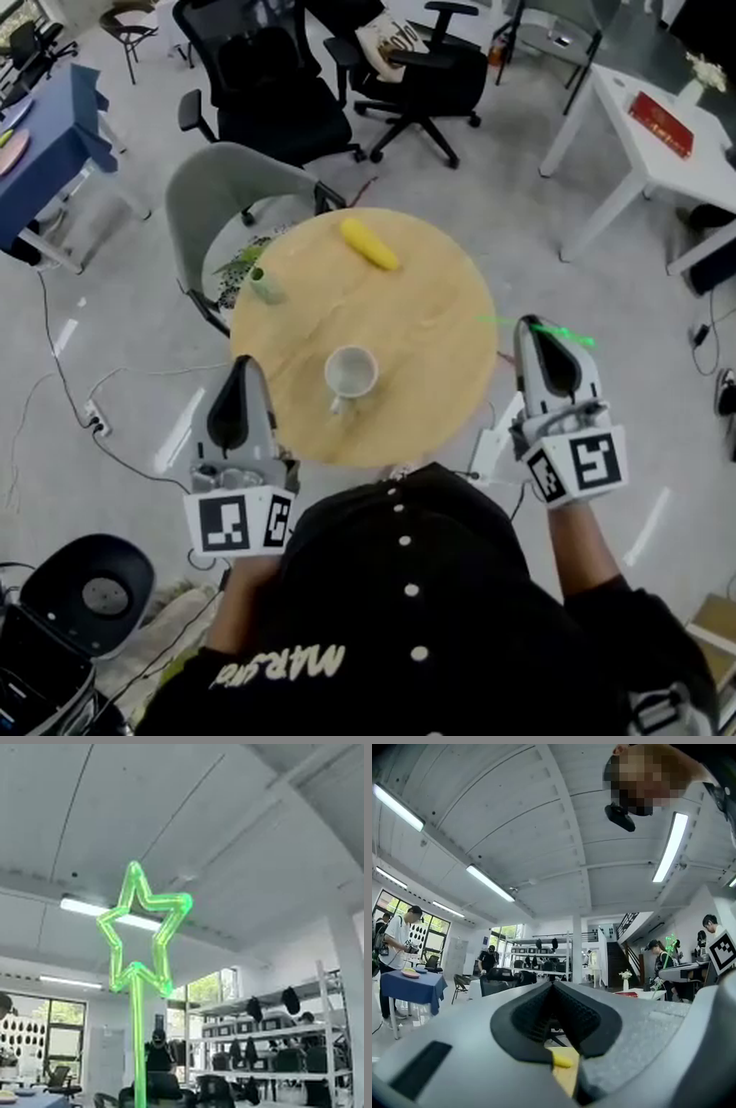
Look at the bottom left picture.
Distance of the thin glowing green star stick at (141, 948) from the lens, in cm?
Around 394.2 centimetres
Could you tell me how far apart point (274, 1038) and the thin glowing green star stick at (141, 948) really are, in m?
Around 2.423 metres
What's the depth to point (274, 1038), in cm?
Around 248.1 centimetres
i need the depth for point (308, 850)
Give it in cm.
Around 221.9 centimetres
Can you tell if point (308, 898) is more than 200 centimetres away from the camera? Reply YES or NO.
YES
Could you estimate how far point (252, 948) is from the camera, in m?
Around 3.448 metres
